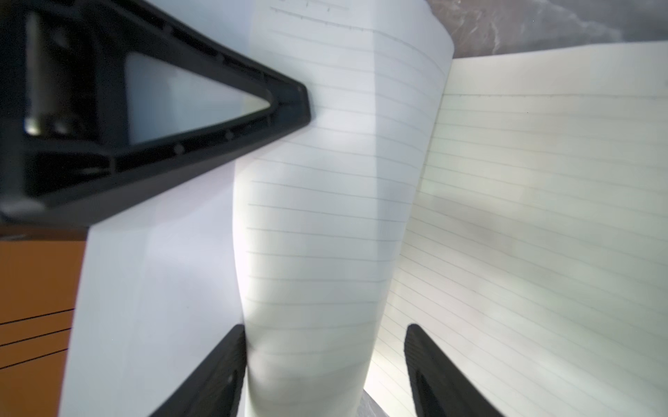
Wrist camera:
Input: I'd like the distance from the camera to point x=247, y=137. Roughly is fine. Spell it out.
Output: Seventy-nine millimetres
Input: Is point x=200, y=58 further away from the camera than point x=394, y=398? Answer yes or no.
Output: No
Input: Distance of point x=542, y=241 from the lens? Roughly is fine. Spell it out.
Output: One hundred twenty millimetres
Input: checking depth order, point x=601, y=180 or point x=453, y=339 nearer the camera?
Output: Point x=601, y=180
